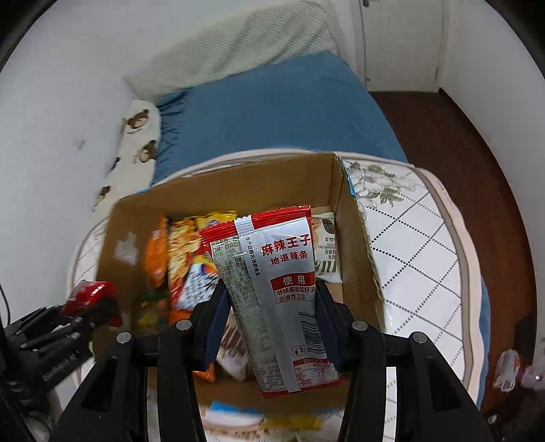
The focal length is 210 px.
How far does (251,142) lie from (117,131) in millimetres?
989

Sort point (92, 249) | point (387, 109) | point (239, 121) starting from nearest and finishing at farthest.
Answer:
point (92, 249), point (239, 121), point (387, 109)

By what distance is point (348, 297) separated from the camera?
0.24 metres

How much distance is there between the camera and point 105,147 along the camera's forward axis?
947mm

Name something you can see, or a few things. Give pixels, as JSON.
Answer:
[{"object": "quilted white desk", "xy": [419, 245]}, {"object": "silver-and-red sachet", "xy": [276, 292]}]

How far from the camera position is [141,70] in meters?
1.00

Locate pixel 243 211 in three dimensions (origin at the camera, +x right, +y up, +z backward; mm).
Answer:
(-44, 27, -329)

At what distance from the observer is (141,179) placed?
981mm

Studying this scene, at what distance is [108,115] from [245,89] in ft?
3.15

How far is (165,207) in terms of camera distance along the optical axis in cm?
31.0

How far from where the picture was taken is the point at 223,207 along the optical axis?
32.1 centimetres

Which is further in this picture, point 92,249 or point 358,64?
point 358,64

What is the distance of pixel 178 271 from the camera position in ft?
0.95

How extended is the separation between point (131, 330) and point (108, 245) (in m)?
0.14

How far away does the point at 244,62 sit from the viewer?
1206 millimetres

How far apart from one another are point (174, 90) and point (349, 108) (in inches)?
51.03

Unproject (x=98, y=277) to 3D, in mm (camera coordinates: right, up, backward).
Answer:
(-253, -71, -225)

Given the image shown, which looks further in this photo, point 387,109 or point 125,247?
point 387,109
